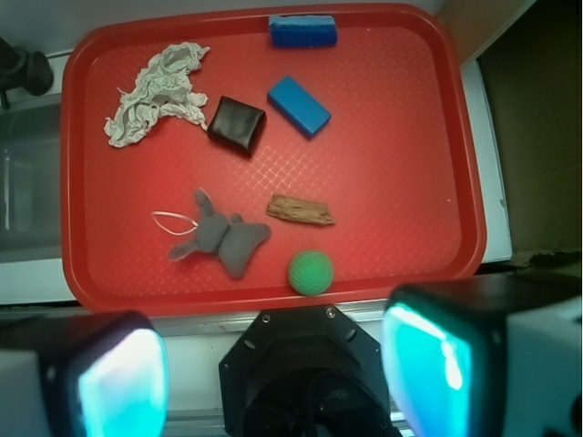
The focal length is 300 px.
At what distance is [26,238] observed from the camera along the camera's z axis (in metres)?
0.303

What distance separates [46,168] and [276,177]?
249 millimetres

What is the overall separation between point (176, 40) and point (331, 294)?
1.022 feet

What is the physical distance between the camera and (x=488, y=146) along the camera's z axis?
1.013ft

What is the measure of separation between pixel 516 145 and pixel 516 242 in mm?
101

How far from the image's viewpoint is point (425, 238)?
0.298 meters

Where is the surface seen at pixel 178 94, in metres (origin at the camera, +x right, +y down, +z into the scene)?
(-0.097, -0.127, 0.292)

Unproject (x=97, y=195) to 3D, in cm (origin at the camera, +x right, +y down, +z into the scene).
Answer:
(-18.4, -2.8, 30.0)

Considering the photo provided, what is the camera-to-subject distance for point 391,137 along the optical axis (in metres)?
0.307

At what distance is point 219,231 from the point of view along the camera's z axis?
26.1 cm

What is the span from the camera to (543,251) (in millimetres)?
270

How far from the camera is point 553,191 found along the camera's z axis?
25.2 centimetres

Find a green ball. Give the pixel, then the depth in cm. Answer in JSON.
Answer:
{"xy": [311, 273], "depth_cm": 26.4}

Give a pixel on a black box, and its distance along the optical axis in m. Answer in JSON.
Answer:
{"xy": [238, 127], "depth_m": 0.280}

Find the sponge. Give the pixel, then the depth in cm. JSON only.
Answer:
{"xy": [302, 30], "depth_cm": 29.0}

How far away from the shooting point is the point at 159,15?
0.303m

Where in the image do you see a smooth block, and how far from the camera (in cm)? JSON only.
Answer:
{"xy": [299, 106], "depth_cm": 29.1}

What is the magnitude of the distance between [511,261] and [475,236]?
0.060m

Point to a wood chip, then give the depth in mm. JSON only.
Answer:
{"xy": [301, 209], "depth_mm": 283}

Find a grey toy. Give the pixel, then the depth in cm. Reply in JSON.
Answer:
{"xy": [220, 239], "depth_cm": 26.4}
